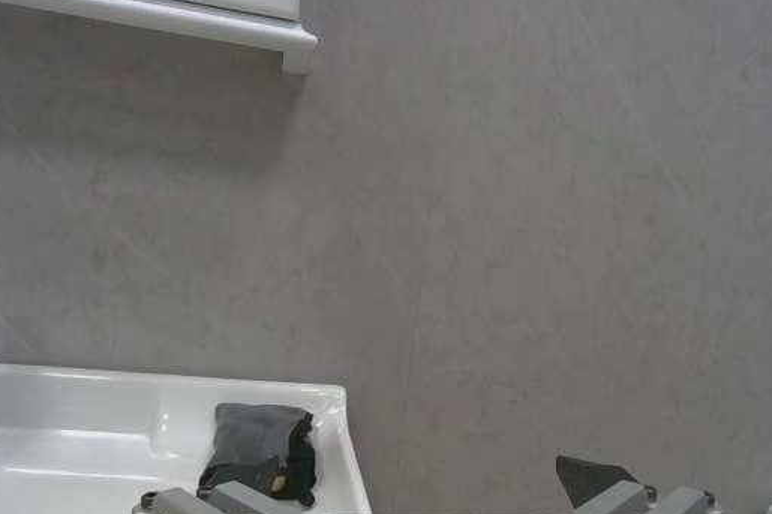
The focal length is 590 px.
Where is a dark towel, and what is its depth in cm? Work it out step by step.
Pixel: (263, 444)
Endpoints: (215, 446), (313, 457)
Apparent size = √((313 − 215)² + (457 − 446)²) = 99 px
True size ≈ 10.0 cm
Depth = focal length × true size / apparent size = 590 × 10.0 / 99 = 59.6 cm
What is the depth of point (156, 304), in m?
0.684
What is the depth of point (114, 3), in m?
0.512
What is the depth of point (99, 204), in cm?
64.8
